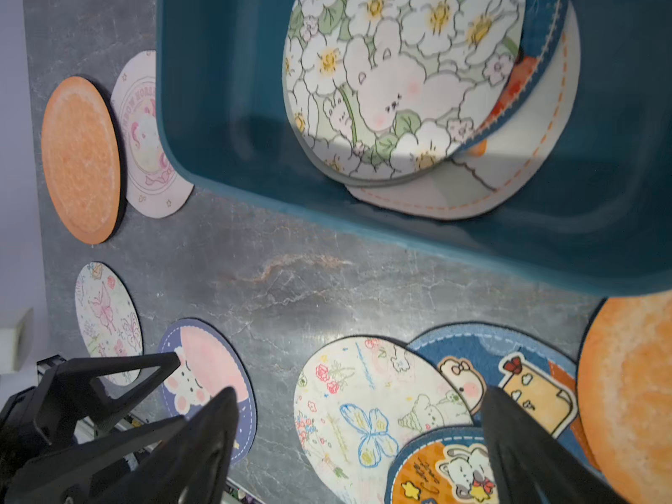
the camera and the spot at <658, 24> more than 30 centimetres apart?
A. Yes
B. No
B
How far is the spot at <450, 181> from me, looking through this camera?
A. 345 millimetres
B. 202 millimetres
B
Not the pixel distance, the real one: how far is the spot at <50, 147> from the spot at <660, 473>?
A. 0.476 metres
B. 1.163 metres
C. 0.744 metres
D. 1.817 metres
C
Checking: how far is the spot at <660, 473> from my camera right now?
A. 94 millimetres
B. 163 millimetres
B
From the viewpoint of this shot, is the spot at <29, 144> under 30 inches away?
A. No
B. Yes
B
